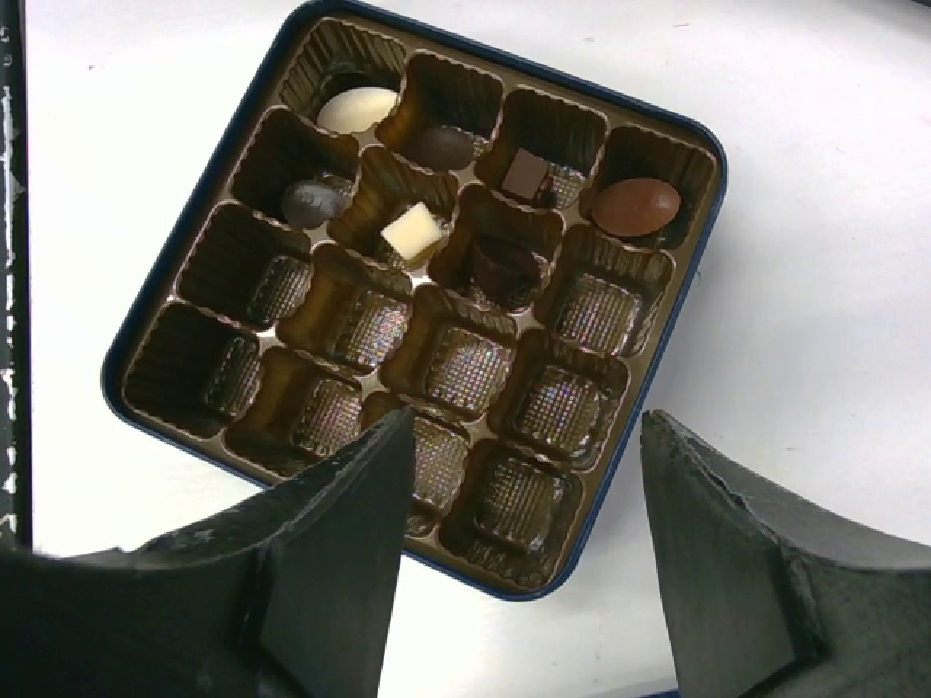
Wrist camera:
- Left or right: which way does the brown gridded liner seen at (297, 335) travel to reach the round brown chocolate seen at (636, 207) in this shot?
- right
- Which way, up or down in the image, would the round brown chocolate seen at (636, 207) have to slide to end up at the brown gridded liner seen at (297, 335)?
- down
